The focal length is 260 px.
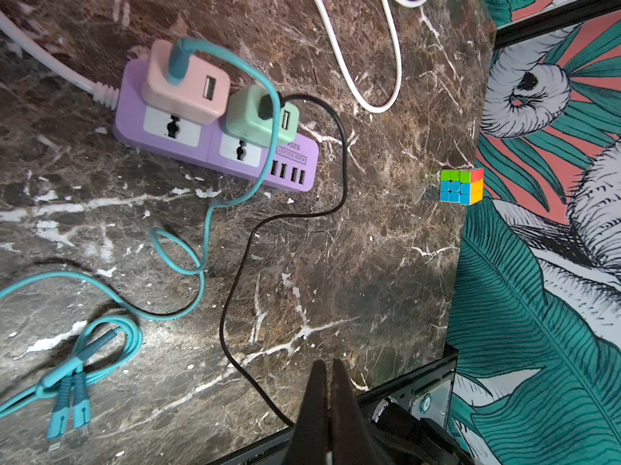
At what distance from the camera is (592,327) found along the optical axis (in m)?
0.446

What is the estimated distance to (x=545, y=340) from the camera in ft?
1.630

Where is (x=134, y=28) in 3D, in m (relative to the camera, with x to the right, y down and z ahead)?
(-0.123, -0.135, 0.188)

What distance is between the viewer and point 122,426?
21.9 cm

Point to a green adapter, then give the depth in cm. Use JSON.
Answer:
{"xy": [252, 121], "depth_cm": 16.9}

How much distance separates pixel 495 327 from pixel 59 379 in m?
0.705

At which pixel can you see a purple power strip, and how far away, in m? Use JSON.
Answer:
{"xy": [207, 148], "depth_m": 0.199}

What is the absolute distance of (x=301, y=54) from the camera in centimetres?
26.8

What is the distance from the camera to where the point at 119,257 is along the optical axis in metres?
0.203

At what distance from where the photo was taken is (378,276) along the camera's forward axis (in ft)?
1.299

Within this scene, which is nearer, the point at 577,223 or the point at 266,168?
the point at 266,168

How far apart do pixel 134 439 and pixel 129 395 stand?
37mm

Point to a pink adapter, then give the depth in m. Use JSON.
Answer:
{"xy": [184, 88], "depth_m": 0.144}

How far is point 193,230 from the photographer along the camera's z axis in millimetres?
230

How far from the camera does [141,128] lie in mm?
174

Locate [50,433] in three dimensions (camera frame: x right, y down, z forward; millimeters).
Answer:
(-160, 117, 176)

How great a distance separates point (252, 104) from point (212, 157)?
56 millimetres

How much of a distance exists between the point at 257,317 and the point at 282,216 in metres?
0.103

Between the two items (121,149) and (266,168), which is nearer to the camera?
(266,168)

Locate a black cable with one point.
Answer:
(344,168)

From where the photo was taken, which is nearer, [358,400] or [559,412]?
[358,400]
